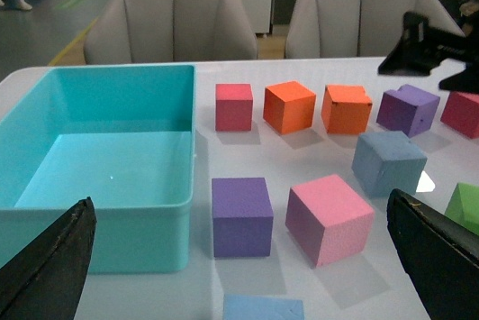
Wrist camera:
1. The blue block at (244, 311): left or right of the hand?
right
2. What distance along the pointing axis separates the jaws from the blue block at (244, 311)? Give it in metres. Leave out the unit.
0.082
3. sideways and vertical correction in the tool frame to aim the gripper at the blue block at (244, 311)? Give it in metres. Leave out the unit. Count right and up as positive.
[0.026, -0.190]
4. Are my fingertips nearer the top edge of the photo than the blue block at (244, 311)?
yes
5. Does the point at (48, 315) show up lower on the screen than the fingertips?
yes
